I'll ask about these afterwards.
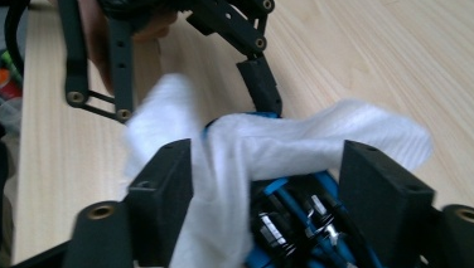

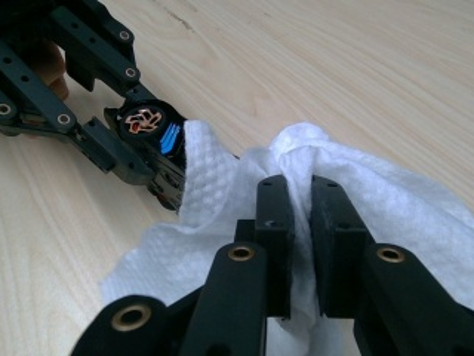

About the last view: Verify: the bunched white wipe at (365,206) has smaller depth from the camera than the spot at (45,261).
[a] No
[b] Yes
[b]
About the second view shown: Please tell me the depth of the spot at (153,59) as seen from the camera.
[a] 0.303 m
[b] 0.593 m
[a]
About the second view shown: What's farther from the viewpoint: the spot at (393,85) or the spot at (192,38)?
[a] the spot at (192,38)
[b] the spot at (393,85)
[a]
